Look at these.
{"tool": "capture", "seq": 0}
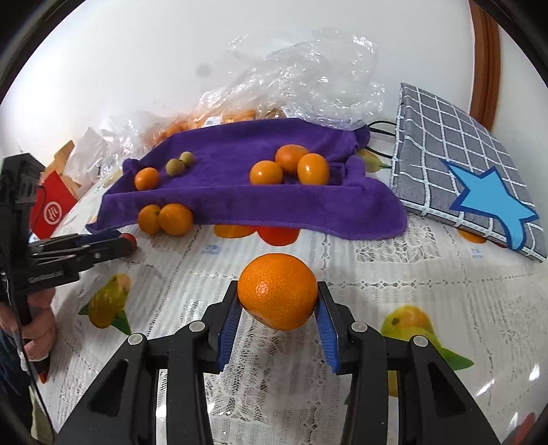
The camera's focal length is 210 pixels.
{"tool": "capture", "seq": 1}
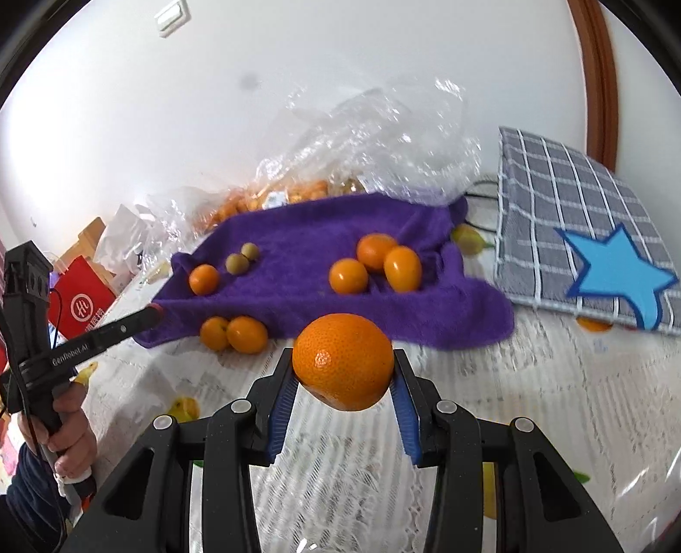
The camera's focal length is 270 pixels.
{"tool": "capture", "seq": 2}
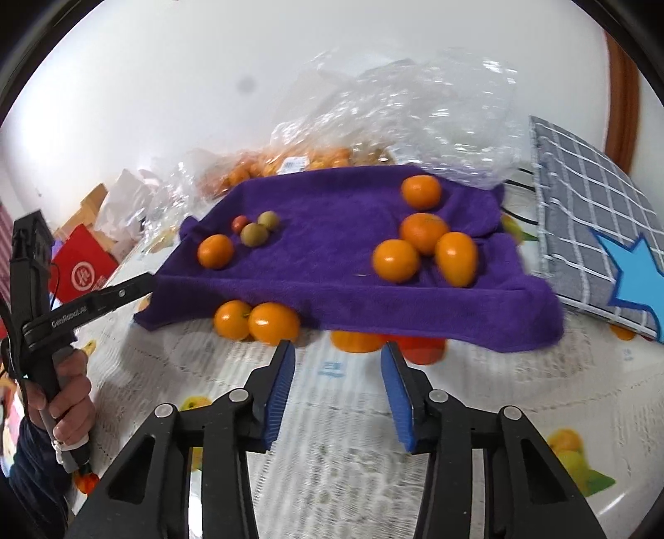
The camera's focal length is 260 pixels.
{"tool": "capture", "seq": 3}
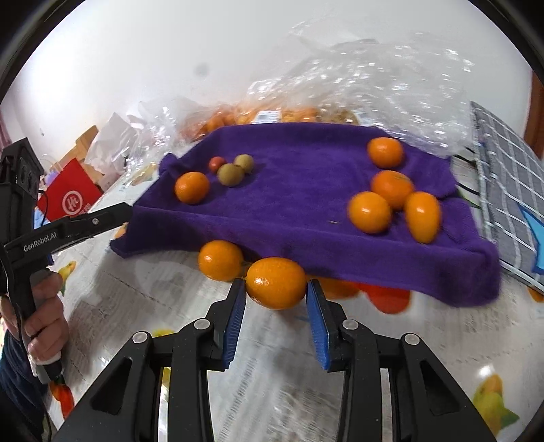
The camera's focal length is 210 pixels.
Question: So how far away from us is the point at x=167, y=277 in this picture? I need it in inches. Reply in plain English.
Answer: The point at x=167, y=277 sits about 6.6 in away.

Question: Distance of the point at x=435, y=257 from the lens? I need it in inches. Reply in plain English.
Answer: The point at x=435, y=257 sits about 4.1 in away.

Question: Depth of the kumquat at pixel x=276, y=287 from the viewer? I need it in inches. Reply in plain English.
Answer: It's about 4.3 in away.

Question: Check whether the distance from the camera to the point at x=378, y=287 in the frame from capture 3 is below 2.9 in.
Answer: No

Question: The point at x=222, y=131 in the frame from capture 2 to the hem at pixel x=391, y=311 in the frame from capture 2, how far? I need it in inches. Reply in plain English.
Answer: About 21.4 in.

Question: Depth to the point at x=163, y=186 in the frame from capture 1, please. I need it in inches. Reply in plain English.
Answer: It's roughly 23.6 in from the lens.

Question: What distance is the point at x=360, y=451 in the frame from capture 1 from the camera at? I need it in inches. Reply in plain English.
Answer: The depth is 5.3 in.

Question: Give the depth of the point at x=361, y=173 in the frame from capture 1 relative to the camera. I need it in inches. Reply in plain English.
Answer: It's roughly 15.2 in from the lens.

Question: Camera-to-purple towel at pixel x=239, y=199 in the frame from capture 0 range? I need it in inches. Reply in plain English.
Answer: Approximately 7.1 in.

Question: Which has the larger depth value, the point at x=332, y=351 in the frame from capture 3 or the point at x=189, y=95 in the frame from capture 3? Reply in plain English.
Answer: The point at x=189, y=95 in the frame from capture 3 is farther.

